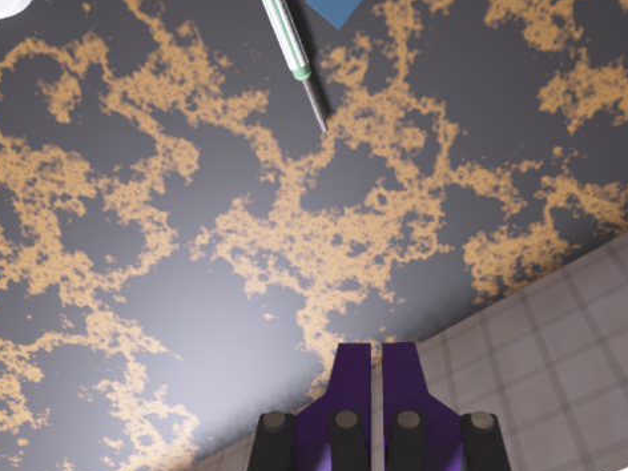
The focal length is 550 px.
depth to the screwdriver seen at (x=292, y=47):
0.41 meters
depth reading for the spot at (x=496, y=156):
0.45 meters
depth to the spot at (x=99, y=198):
0.51 meters
